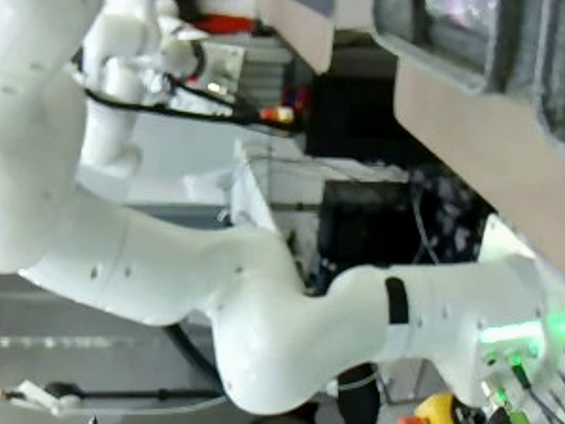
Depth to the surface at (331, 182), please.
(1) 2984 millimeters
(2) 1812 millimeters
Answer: 1
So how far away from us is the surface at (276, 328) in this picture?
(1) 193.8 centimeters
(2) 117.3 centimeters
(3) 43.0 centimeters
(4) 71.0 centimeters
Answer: 4
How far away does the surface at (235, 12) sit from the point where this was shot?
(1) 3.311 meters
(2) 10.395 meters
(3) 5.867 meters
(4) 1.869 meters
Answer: 3
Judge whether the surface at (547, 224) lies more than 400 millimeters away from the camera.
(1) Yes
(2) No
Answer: 1
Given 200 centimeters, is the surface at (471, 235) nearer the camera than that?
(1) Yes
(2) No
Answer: 2
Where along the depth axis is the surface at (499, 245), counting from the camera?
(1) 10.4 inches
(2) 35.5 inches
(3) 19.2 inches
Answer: 2
